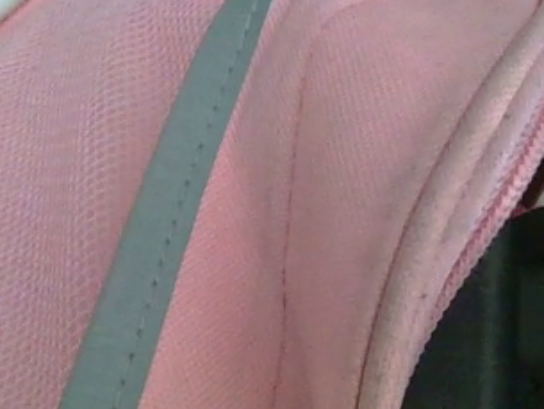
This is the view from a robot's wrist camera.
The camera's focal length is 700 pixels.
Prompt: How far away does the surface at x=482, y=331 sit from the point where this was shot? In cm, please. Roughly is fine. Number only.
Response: 11

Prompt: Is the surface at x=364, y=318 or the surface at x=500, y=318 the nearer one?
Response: surface at x=364, y=318

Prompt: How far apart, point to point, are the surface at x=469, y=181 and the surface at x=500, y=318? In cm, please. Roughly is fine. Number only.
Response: 3

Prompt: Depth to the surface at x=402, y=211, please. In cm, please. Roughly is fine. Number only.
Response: 9

